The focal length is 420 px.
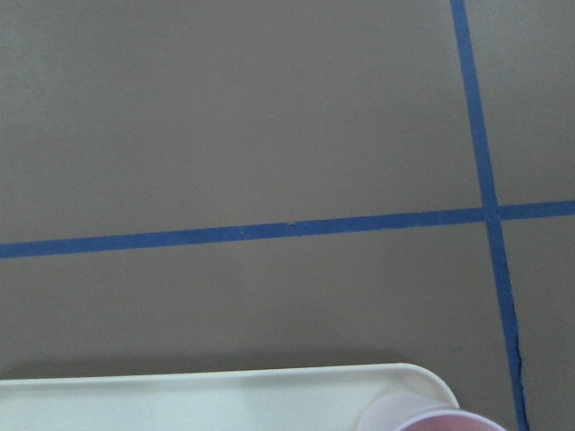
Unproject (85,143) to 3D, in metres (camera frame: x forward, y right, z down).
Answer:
(0.293, -0.142, -0.052)

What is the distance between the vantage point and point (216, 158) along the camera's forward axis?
289 mm

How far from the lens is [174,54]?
0.30 m

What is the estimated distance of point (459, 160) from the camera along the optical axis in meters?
0.28

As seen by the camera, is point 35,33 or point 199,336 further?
point 35,33

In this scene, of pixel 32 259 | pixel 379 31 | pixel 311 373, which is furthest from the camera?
pixel 379 31

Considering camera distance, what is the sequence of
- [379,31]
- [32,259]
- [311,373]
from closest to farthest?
[311,373] < [32,259] < [379,31]

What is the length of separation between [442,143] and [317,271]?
123mm

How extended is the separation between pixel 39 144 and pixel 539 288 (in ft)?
1.15

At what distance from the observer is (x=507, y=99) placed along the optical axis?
29.2cm

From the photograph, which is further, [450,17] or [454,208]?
[450,17]

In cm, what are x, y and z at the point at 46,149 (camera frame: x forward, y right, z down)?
(29.3, -17.0, -4.8)

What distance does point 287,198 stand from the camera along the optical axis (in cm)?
28.3

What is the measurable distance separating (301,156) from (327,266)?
0.253ft

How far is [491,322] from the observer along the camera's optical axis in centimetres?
26.5

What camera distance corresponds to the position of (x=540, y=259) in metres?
0.27

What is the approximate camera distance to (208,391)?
0.851 feet

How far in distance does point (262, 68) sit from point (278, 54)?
16 mm

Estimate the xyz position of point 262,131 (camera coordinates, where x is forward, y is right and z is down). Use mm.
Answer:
(292, -18, -60)

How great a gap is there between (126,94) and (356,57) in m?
0.17

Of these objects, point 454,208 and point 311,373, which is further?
point 454,208

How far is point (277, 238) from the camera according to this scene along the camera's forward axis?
27.8cm

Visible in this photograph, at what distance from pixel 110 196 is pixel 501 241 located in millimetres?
264
